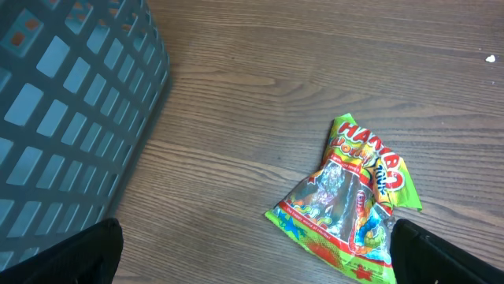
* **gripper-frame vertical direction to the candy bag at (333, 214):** down
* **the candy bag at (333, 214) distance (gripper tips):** 19.4 centimetres
